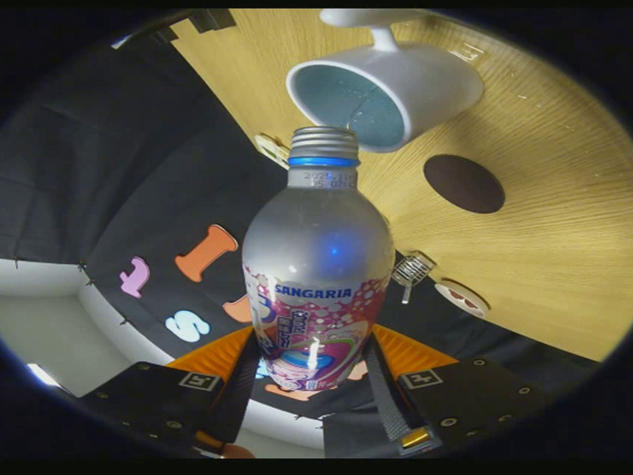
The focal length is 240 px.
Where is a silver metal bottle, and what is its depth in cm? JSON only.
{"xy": [318, 253], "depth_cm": 7.9}
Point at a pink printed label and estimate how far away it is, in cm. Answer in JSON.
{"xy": [312, 320], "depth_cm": 8.9}
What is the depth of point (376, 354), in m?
0.100
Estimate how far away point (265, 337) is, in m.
0.106
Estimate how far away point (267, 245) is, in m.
0.084
